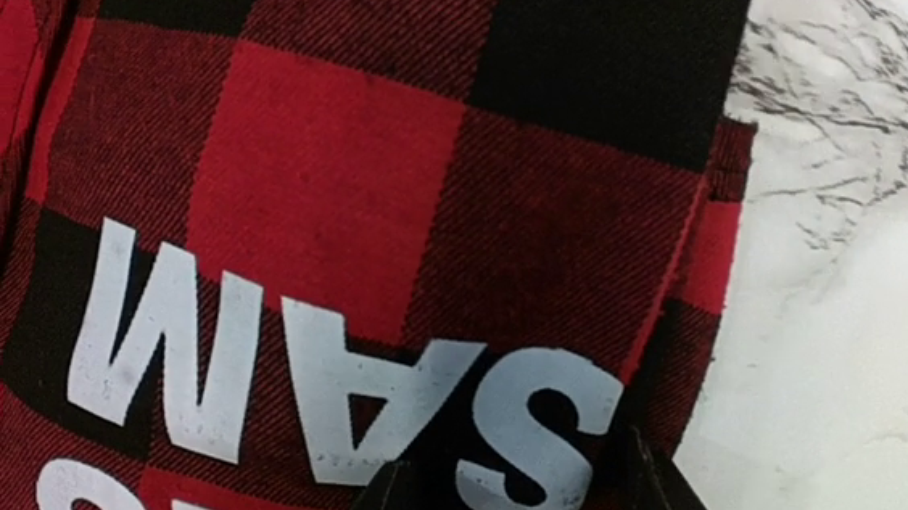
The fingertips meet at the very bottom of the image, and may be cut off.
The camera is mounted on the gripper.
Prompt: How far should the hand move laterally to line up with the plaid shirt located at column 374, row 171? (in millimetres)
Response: 24 millimetres to the left

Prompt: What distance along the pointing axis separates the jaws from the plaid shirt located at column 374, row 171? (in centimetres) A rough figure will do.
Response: 3 centimetres

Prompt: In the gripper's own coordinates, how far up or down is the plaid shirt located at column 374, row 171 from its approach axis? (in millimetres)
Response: 51 millimetres up

